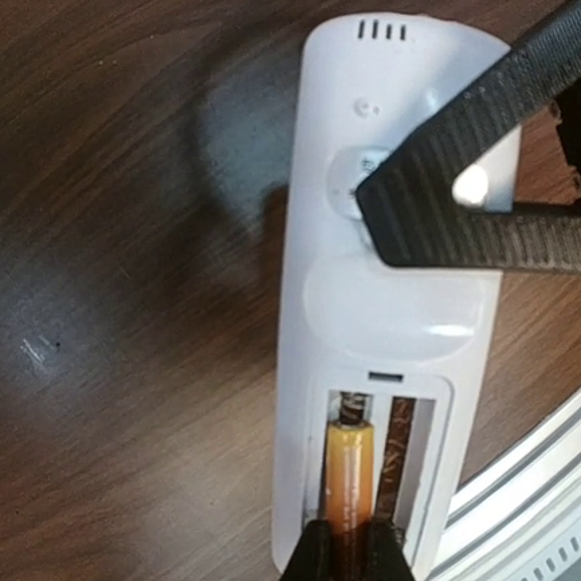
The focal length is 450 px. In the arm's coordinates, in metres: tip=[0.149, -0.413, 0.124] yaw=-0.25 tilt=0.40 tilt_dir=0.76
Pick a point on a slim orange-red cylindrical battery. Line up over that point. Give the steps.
Slim orange-red cylindrical battery: at (348, 443)
Going straight down, the gripper lands at: (348, 540)
Error right in the picture ≈ -0.002 m
Error up in the picture ≈ 0.026 m
Picture right, in the arm's axes = (cos(yaw), sin(yaw)) = (cos(-0.25), sin(-0.25)) = (0.969, -0.247)
Picture up, in the arm's axes = (-sin(yaw), cos(yaw)) = (0.247, 0.969)
Move = error right × picture right + error up × picture up = -0.002 × (0.969, -0.247) + 0.026 × (0.247, 0.969) = (0.004, 0.026) m
Goal = tip + move = (0.149, -0.413) + (0.004, 0.026) = (0.153, -0.387) m
Length of the move = √(0.004² + 0.026²) = 0.026 m
Lined up already (within 0.02 m)? 0.026 ≥ 0.02, so no
